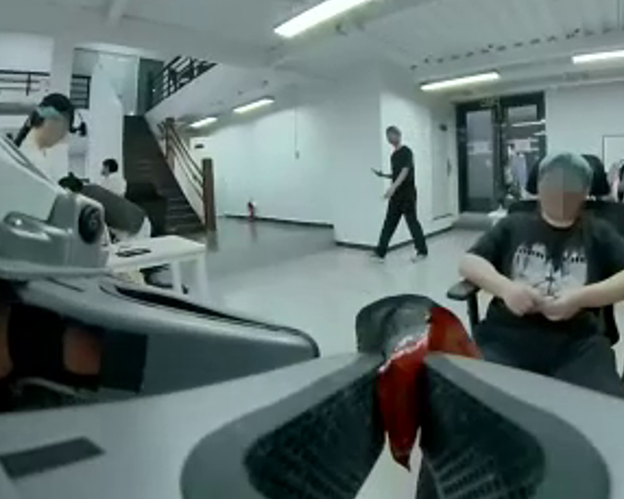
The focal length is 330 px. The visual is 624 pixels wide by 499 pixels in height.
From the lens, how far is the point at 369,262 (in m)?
4.244

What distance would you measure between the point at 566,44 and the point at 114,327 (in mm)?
4742

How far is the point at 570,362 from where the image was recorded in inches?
28.45

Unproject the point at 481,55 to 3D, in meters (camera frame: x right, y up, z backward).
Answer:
(2.215, 2.671, -3.594)

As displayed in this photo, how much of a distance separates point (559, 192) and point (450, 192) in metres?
4.812

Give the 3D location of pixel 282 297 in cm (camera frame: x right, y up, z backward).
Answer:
(-29.3, -47.0, -334.7)

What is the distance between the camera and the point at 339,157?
4912 mm

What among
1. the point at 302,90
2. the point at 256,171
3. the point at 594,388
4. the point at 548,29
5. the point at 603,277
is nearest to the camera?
the point at 594,388

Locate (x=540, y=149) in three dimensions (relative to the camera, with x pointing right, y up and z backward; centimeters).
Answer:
(328.8, 142.7, -387.5)

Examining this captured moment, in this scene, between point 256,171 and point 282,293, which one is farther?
point 256,171

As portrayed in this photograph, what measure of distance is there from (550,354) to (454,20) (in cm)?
357.5

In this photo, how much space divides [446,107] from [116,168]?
5.173 meters

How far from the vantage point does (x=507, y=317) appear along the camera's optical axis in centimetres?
92.9

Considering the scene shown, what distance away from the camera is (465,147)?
4.853 m

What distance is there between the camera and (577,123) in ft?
10.944

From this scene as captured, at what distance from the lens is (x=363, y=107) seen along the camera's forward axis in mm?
4388

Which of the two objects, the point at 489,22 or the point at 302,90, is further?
the point at 302,90

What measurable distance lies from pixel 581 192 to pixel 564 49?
3600 millimetres

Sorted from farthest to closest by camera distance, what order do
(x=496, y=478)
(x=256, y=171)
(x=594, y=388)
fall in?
(x=256, y=171) > (x=594, y=388) > (x=496, y=478)

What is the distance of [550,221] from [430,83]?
12.670 ft

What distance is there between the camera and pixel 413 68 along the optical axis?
4.406m

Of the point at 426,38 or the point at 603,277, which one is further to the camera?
the point at 426,38

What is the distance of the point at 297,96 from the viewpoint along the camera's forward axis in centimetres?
518.7
